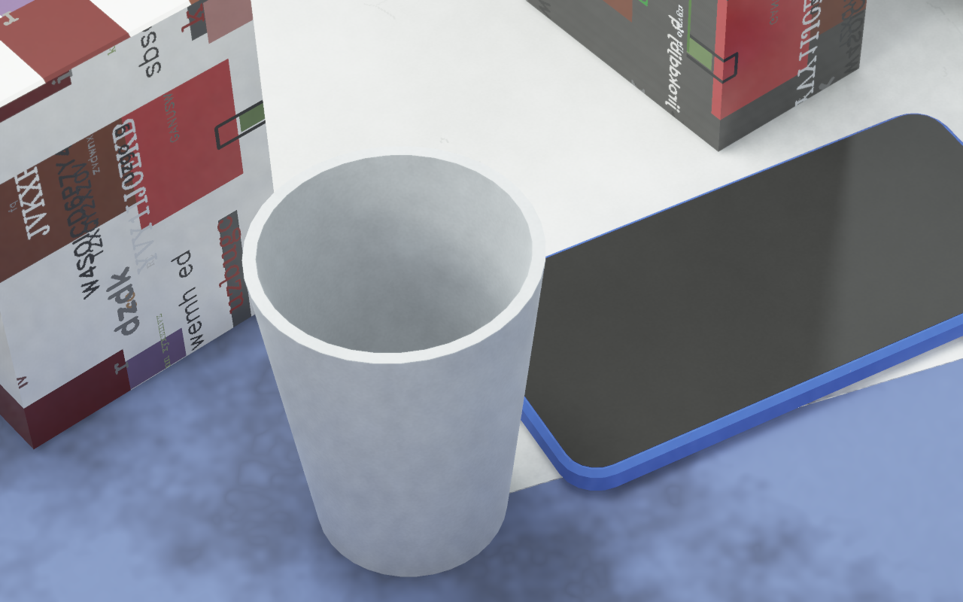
camera-to-spot at x=438, y=542 distance ... 0.596 m
camera-to-cup at pixel x=400, y=288 distance ... 0.604 m
camera-to-phone at pixel x=747, y=302 distance ... 0.654 m
camera-to-spot at x=384, y=415 distance ... 0.551 m
camera-to-spot at x=207, y=120 distance ... 0.610 m
camera-to-spot at x=540, y=206 distance ... 0.692 m
sensor-to-spot at x=863, y=484 distance ... 0.623 m
